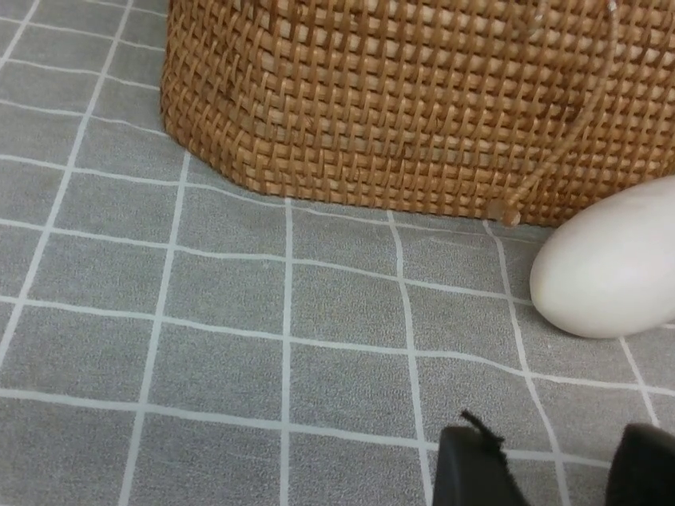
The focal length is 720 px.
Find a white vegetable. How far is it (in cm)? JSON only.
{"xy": [660, 246], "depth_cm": 28.1}
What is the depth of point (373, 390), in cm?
26.2
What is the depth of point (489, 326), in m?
0.298
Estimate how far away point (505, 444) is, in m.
0.257
